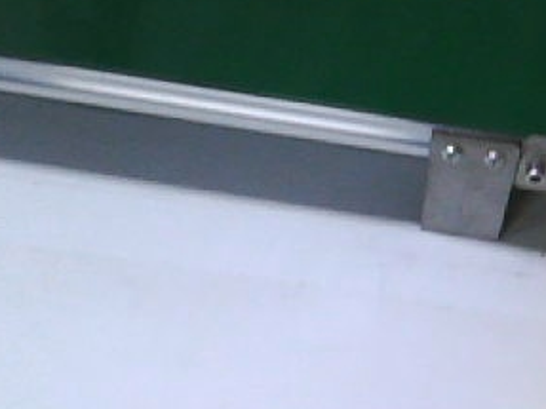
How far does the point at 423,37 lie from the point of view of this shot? 35.5 cm
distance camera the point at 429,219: 38.1 cm
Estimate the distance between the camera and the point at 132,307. 38.0 cm
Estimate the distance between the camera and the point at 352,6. 36.6 cm
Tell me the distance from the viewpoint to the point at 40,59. 36.0 cm
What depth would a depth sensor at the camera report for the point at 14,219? 40.7 cm
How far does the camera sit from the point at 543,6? 36.0 cm
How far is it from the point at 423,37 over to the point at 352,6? 3.1 cm
